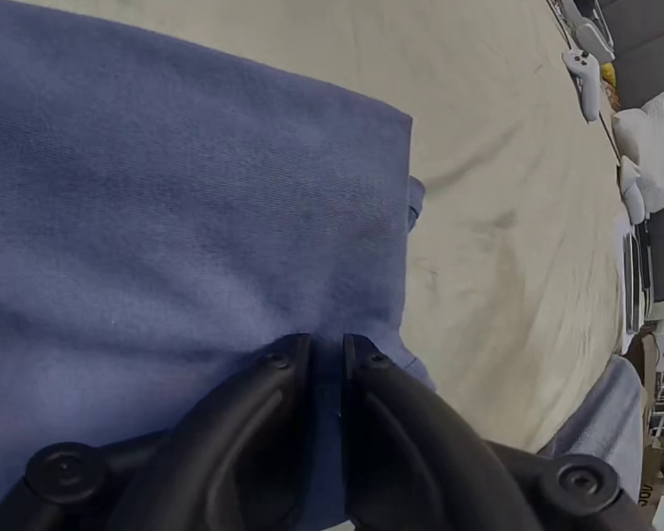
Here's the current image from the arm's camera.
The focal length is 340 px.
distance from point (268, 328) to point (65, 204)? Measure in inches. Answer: 3.0
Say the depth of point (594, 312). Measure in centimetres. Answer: 31.2
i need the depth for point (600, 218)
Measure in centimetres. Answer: 36.3
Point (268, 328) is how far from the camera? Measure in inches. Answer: 4.6
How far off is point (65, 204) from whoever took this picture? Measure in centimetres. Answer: 8.0
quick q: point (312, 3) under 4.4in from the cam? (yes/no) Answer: no
